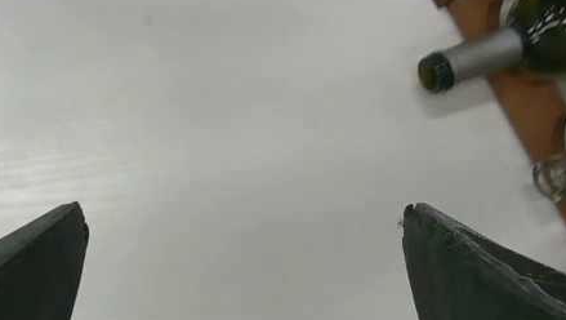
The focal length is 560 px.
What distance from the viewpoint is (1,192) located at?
0.313 metres

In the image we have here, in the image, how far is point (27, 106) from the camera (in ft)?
1.088

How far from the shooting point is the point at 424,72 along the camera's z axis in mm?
393

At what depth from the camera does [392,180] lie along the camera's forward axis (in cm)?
38.7

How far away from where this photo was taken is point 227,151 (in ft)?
1.180

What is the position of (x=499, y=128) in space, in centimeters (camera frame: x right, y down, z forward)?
(16.1, -2.4, 42.6)

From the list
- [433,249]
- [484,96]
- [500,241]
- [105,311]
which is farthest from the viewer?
[484,96]

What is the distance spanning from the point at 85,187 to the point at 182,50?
112mm

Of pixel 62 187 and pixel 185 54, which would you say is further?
pixel 185 54

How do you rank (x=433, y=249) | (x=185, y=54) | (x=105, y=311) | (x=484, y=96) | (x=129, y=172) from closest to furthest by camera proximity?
(x=433, y=249) < (x=105, y=311) < (x=129, y=172) < (x=185, y=54) < (x=484, y=96)

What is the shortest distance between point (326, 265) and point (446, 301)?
0.784ft

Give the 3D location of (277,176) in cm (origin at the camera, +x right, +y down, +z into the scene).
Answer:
(-0.4, 1.0, 36.4)

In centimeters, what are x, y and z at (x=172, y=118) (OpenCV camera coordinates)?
(-7.2, -2.7, 35.5)

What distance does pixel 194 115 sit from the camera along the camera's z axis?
36.1 centimetres

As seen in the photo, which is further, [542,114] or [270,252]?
[542,114]

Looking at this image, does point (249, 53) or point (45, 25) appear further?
point (249, 53)

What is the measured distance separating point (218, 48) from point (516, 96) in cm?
21.9

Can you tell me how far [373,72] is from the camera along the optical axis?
0.410 m

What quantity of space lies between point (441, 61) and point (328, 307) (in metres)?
0.179

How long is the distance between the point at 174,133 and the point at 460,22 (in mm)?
242

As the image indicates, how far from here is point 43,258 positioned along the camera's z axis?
114 mm

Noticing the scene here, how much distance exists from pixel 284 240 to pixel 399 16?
0.201m

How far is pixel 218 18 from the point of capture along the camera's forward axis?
0.387 metres
